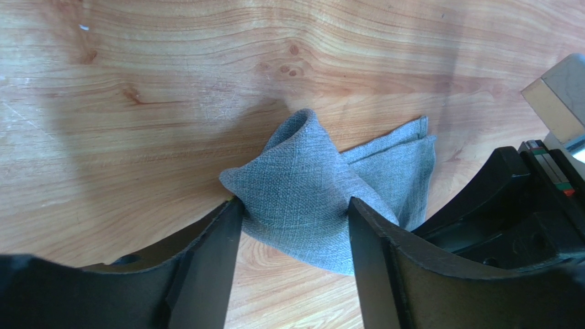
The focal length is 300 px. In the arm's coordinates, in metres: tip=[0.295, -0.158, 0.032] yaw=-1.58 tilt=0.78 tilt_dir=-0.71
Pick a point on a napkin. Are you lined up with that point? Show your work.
Napkin: at (309, 178)
Where the gripper would land if it went straight down: (295, 205)
Error right in the picture ≈ 0.006 m
Error up in the picture ≈ 0.014 m
Picture right, in the arm's axes = (cos(yaw), sin(yaw)) = (cos(-1.58), sin(-1.58)) = (-0.009, -1.000)
Picture up, in the arm's axes = (-sin(yaw), cos(yaw)) = (1.000, -0.009)
Move = error right × picture right + error up × picture up = 0.006 × (-0.009, -1.000) + 0.014 × (1.000, -0.009) = (0.014, -0.006) m
Goal = tip + move = (0.295, -0.158) + (0.014, -0.006) = (0.309, -0.164) m
Length of the move = √(0.014² + (-0.006)²) = 0.015 m
Lined up (within 0.02 m)? 0.015 < 0.02, so yes
